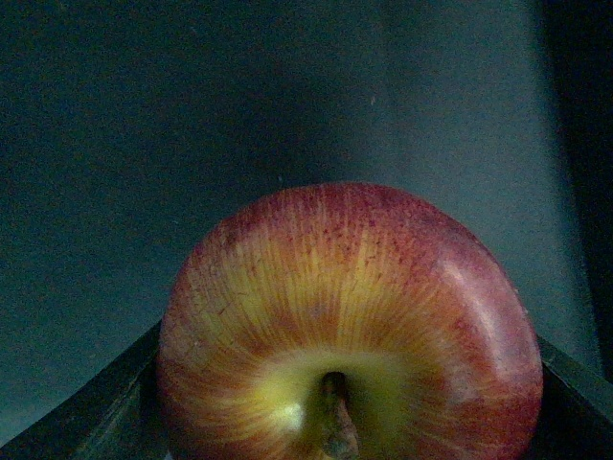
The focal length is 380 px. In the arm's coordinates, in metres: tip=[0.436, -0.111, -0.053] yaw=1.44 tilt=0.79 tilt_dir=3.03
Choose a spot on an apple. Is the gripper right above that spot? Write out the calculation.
Apple: at (350, 327)
Spot straight below the gripper: (336, 320)
Error right in the picture ≈ -0.001 m
Error up in the picture ≈ -0.002 m
Picture right, in the arm's axes = (cos(yaw), sin(yaw)) = (cos(1.44), sin(1.44)) = (0.130, 0.991)
Picture up, in the arm's axes = (-sin(yaw), cos(yaw)) = (-0.991, 0.130)
Move = error right × picture right + error up × picture up = -0.001 × (0.130, 0.991) + (-0.002) × (-0.991, 0.130) = (0.002, -0.001) m
Target = tip + move = (0.436, -0.111) + (0.002, -0.001) = (0.438, -0.112) m
Distance to move = √(0.002² + (-0.001)²) = 0.002 m
Lined up (within 0.02 m)? 0.002 < 0.02, so yes
